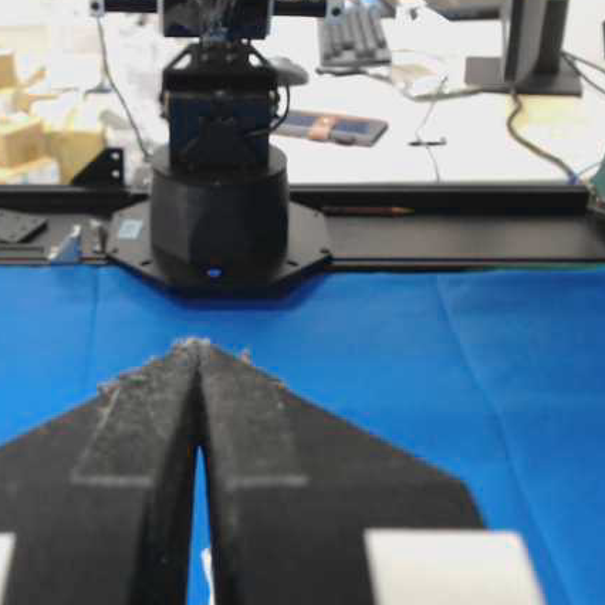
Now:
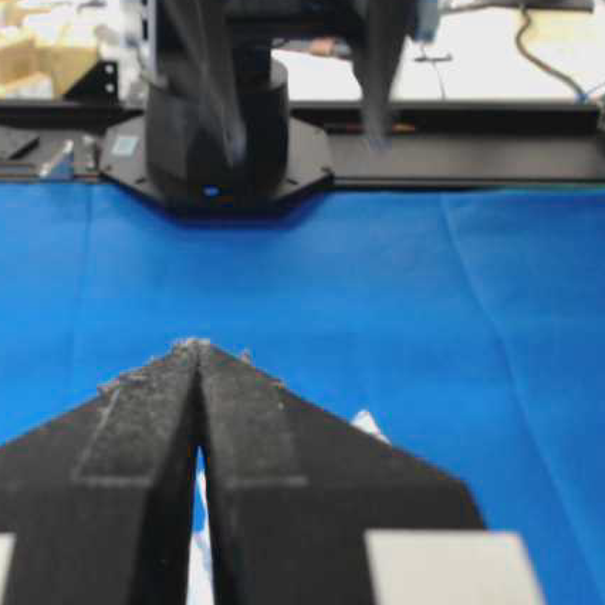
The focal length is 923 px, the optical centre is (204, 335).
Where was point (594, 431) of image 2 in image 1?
[590, 506]
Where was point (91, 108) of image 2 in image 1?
[98, 193]
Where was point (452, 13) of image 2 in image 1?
[445, 98]
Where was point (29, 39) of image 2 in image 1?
[37, 124]
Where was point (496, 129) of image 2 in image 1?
[489, 211]
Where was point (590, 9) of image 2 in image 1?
[578, 93]
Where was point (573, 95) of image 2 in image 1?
[563, 177]
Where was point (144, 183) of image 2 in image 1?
[149, 265]
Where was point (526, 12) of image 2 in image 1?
[516, 97]
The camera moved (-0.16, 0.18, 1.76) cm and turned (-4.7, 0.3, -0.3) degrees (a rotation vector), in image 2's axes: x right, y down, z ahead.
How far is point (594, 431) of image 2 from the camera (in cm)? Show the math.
Match in image 1: (590, 506)
Lens distortion: small
Without the rotation = (590, 506) rotated by (4.7, -0.3, 0.3) degrees = (579, 430)
Disparity in x = 579 - 594 = -15 px
Pixels from centre = 579 - 204 = 375 px
Depth = (focal length × move right - pixels from centre × move ahead) / disparity = (923 × (-0.16) - 375 × 1.76) / (-15) = (-147.68 - 660) / (-15) = -807.68 / (-15) = 53.8 cm
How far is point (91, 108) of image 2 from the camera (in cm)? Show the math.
Match in image 1: (98, 193)
Lens distortion: small
Without the rotation = (98, 193) rotated by (4.7, -0.3, 0.3) degrees = (92, 114)
Disparity in y = 114 - 108 = 6 px, too small to triangulate
Depth ≈ 91.1 cm
